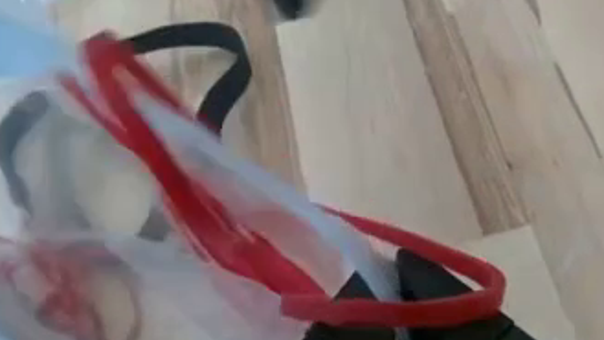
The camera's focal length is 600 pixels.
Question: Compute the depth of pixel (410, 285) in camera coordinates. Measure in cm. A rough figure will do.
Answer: 9 centimetres

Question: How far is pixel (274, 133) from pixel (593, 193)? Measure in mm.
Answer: 147 millimetres

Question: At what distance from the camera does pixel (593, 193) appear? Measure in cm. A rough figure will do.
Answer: 23 centimetres

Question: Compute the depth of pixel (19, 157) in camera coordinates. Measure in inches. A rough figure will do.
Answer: 13 inches

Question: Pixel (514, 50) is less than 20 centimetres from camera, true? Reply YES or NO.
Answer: NO

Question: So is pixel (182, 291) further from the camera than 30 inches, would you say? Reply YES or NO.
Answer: NO

